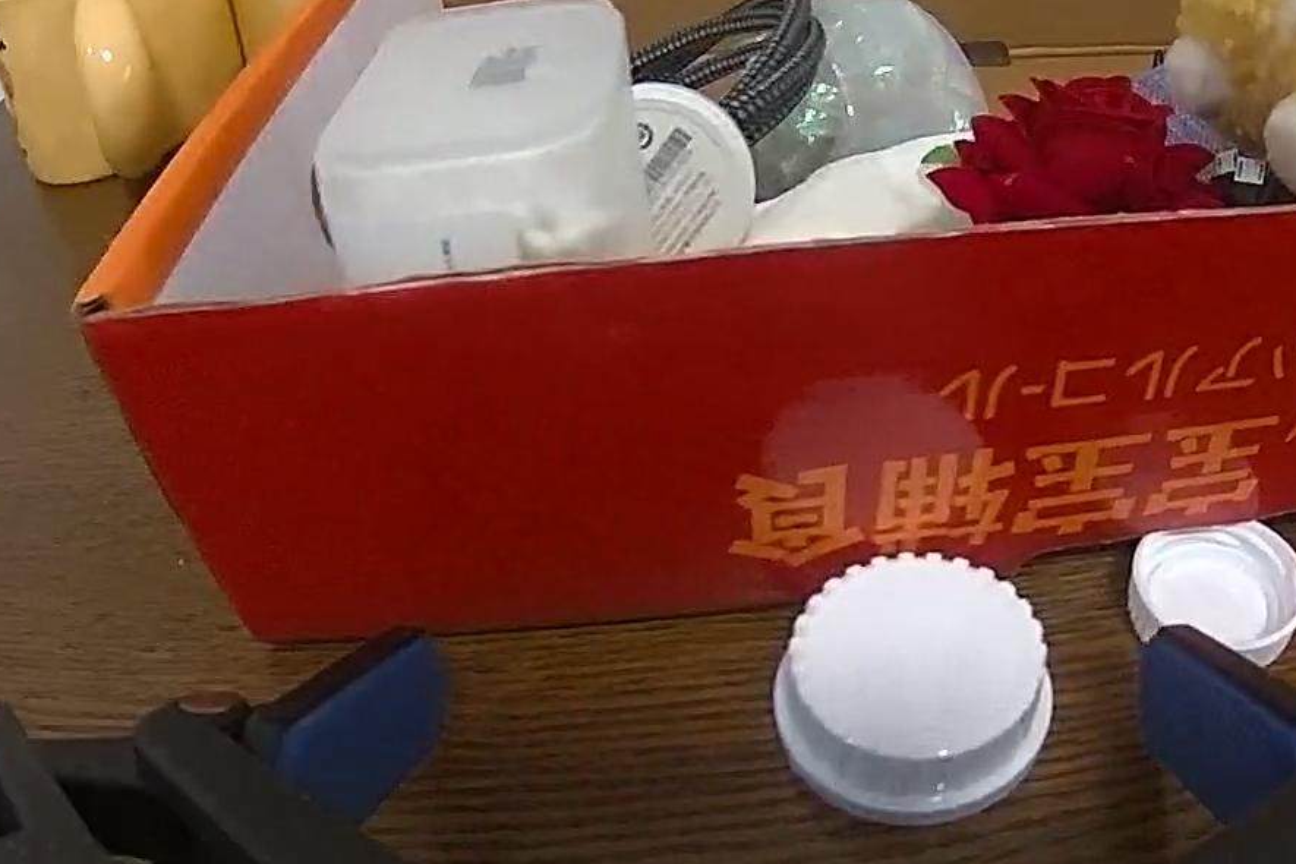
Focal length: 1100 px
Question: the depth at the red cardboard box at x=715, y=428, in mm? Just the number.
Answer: 146

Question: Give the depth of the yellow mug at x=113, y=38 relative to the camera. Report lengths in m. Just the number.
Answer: 0.278

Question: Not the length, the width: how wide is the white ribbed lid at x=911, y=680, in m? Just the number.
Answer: 0.039

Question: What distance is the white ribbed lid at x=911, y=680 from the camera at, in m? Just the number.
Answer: 0.147

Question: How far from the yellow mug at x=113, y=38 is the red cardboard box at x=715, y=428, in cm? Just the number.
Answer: 26.2

